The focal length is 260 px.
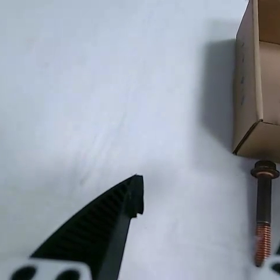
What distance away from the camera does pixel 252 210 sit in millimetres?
189

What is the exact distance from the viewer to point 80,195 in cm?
19.3

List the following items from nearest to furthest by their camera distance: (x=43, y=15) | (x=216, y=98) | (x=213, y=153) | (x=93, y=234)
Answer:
(x=93, y=234) → (x=213, y=153) → (x=216, y=98) → (x=43, y=15)

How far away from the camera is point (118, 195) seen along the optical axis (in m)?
0.114

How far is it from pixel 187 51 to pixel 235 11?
97mm

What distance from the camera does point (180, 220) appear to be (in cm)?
18.5

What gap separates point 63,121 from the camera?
0.225 m

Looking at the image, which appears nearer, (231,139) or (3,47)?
(231,139)

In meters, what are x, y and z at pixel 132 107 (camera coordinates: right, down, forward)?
(-0.006, -0.029, 0.236)

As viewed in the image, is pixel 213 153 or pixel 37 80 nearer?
pixel 213 153

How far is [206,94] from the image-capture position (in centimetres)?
24.6

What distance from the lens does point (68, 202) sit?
0.625 feet

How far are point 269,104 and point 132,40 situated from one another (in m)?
0.153

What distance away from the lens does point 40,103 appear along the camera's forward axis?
0.234 m

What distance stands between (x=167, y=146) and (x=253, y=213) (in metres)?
0.082

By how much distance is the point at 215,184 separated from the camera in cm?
20.0

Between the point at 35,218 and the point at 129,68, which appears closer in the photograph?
the point at 35,218

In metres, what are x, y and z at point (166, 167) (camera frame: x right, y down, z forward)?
(0.021, 0.022, 0.206)

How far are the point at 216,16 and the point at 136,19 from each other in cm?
9.5

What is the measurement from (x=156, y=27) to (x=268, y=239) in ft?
0.775

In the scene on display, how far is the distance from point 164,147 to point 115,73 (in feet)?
0.301

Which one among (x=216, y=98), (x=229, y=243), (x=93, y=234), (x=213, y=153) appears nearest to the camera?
(x=93, y=234)

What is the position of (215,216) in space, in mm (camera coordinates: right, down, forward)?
(54, 55, 187)
